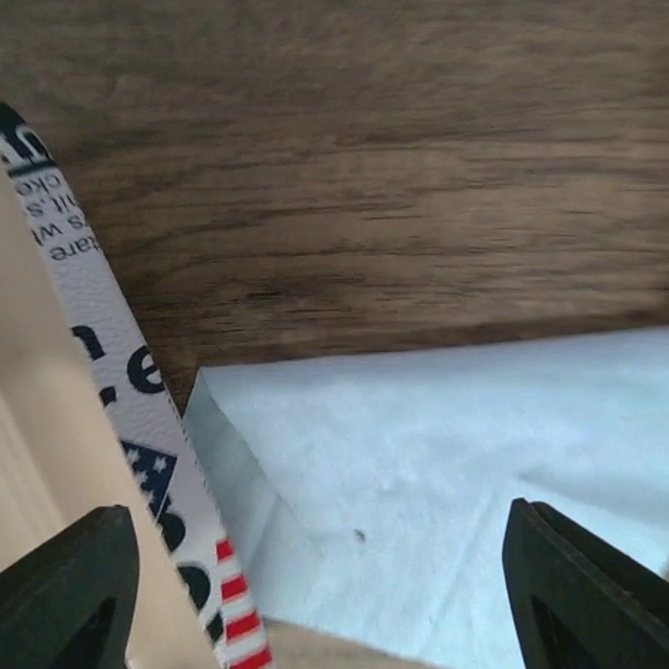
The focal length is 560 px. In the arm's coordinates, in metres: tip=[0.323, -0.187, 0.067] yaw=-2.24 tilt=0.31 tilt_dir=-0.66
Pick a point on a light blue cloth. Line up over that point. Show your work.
Light blue cloth: at (364, 474)
Where the gripper would land: (322, 439)
Offset right in the image ≈ 0.011 m
Offset up in the image ≈ -0.011 m
Image right, in the arm's axes = (cos(yaw), sin(yaw)) = (cos(-2.24), sin(-2.24)) = (-0.620, -0.784)
Image up, in the arm's axes = (-sin(yaw), cos(yaw)) = (0.784, -0.620)
Move = offset right · image right + offset up · image up = 0.011 · (-0.620, -0.784) + (-0.011) · (0.784, -0.620) = (-0.015, -0.002) m
Goal = tip + move = (0.323, -0.187) + (-0.015, -0.002) = (0.308, -0.189) m
Distance to move = √((-0.015)² + (-0.002)²) = 0.015 m
Lined up before the move (within 0.02 m)? 0.015 < 0.02, so yes
